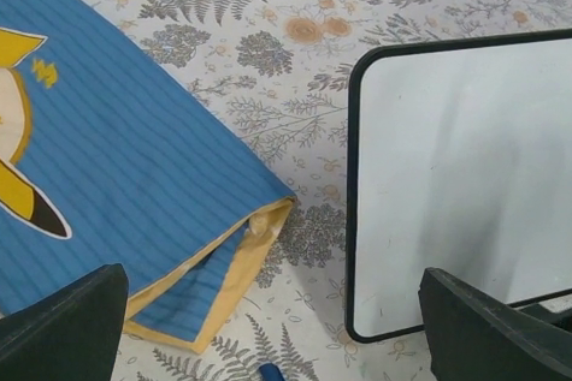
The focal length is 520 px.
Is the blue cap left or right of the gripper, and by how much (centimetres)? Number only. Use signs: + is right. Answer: -0.6
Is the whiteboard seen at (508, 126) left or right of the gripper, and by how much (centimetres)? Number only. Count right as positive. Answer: +14.5
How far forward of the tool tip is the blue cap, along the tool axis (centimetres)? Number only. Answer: 6.5
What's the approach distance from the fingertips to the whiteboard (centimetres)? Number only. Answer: 17.0
